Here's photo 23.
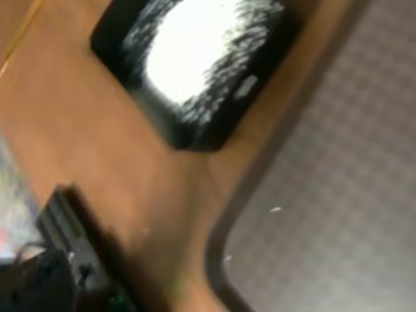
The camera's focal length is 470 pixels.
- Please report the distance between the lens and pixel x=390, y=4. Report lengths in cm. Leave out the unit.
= 39.0
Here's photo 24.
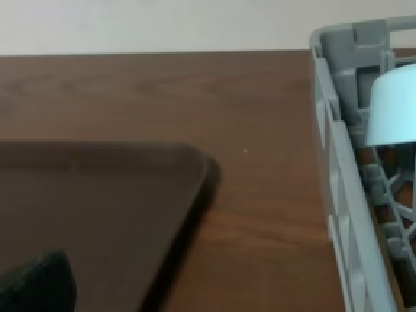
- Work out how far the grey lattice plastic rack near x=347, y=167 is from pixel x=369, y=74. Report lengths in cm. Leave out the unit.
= 22.6
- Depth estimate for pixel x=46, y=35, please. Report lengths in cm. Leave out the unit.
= 76.4
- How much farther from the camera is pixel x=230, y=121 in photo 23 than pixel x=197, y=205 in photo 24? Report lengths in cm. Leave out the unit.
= 7.8
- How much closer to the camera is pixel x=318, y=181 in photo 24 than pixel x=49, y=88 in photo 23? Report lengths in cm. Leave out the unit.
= 38.0
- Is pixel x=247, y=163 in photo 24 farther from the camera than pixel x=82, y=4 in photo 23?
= No.
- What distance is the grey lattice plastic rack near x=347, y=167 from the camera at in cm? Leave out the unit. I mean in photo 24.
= 21.4
